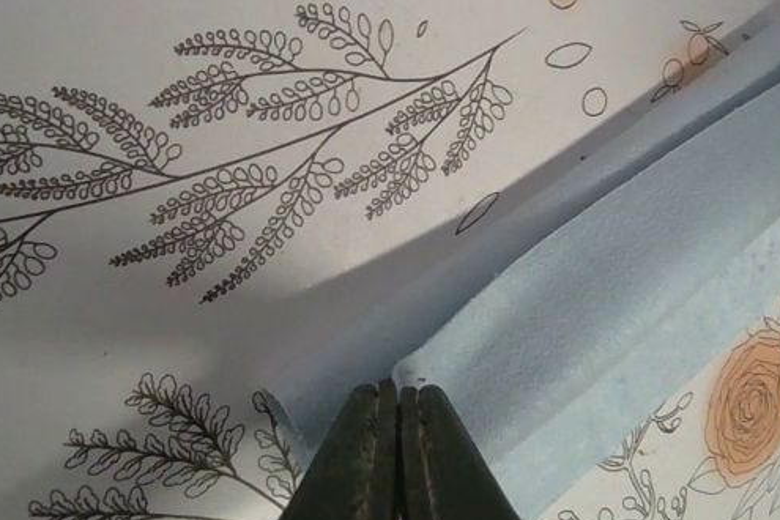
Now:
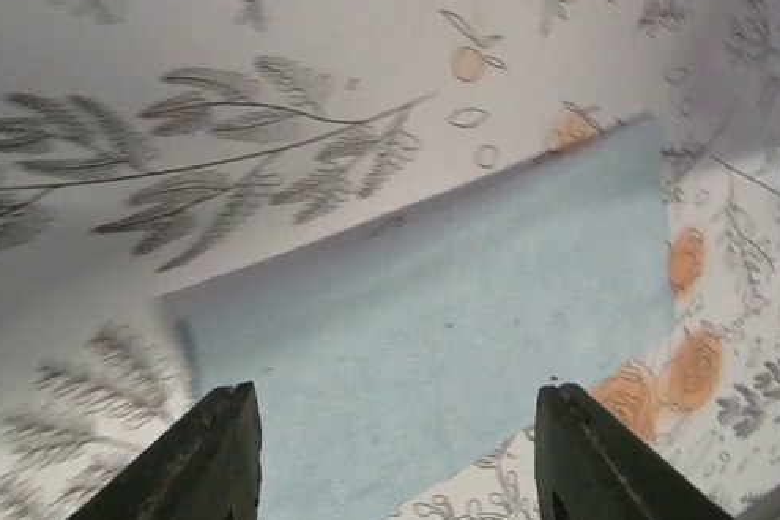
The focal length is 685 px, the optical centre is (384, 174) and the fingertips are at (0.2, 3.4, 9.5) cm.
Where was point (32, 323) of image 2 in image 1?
[49, 390]
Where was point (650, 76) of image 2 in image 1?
out of view
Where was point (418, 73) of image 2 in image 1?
[503, 5]
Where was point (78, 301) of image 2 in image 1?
[103, 354]
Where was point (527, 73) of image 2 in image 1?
out of view
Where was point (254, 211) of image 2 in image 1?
[316, 209]
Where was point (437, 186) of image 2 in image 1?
[538, 147]
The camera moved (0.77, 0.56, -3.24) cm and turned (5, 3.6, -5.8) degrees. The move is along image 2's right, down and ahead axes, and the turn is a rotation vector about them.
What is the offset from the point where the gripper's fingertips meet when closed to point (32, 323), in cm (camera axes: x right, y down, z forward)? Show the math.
Match in image 1: (49, 390)
Lens distortion: small
Without the rotation = (49, 390) rotated by (-5, -3.6, 5.8) degrees = (-42, 427)
Parallax in y = 427 - 323 = 104 px
Pixels from centre = 427 - 174 = 253 px
Depth = (focal length × move down - pixels from centre × move ahead) / parallax = (685 × 0.56 - 253 × (-3.24)) / 104 = (383.6 - (-819.72)) / 104 = 1203.32 / 104 = 11.6 cm
Right of the camera = (x - centre x) × depth / focal length = (32 - 384) × 11.6 / 685 = -6.0 cm
Down from the camera = (y - centre y) × depth / focal length = (323 - 174) × 11.6 / 685 = 2.5 cm
From the fingertips = (right, down, depth) - fingertips = (-6.0, 2.5, 11.6) - (0.2, 3.4, 9.5) = (-6.2, -0.9, 2.1) cm
Would the fingertips close on that exact spot? no
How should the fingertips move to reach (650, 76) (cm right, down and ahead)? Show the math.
Match in image 1: out of view, so can't triangulate
Estimated depth ≈ 19.5 cm
Right of the camera = (x - centre x) × depth / focal length = (650 - 384) × 19.5 / 685 = 7.6 cm
Down from the camera = (y - centre y) × depth / focal length = (76 - 174) × 19.5 / 685 = -2.8 cm
From the fingertips = (right, down, depth) - fingertips = (7.6, -2.8, 19.5) - (0.2, 3.4, 9.5) = (7.4, -6.2, 10.0) cm
Would the fingertips close on that exact spot? no
